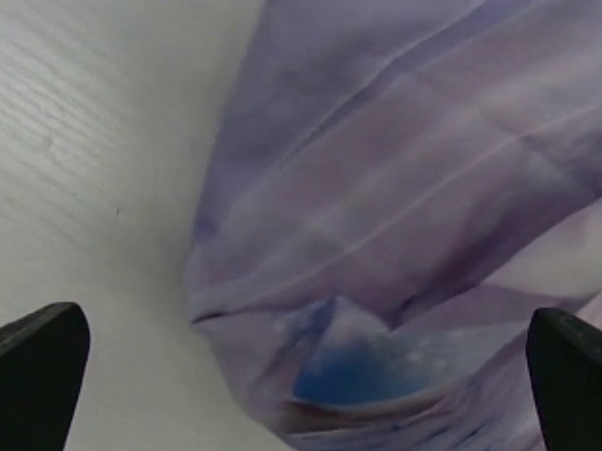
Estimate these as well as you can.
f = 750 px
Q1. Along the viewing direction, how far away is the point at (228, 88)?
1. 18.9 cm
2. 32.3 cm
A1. 1. 18.9 cm

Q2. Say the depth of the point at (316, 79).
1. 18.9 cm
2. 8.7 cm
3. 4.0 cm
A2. 1. 18.9 cm

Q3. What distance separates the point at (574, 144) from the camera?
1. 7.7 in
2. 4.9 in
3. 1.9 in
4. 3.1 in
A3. 1. 7.7 in

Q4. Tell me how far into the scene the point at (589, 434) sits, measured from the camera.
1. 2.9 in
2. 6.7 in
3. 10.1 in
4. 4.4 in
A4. 4. 4.4 in

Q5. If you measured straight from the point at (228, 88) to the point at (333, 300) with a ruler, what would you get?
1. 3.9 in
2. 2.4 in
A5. 2. 2.4 in

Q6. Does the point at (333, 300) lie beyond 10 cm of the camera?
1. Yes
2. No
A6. 1. Yes

